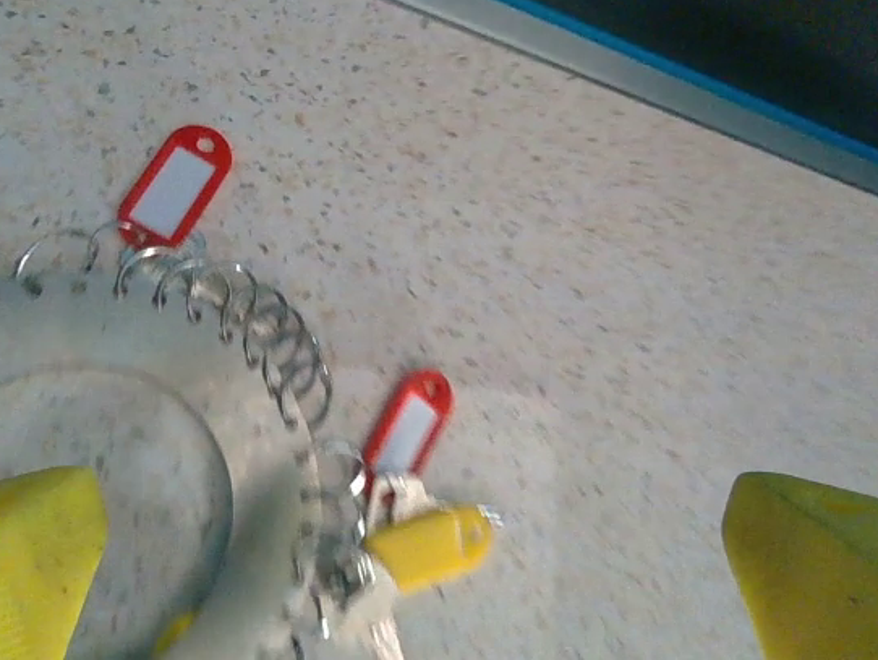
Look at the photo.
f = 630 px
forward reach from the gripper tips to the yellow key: 8.0 cm
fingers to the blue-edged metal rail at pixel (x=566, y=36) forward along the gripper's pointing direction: 26.0 cm
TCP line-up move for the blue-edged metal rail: 7.4 cm to the right / 3.5 cm up
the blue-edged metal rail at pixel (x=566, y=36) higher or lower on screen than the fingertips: higher
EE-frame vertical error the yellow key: 10.8 cm down
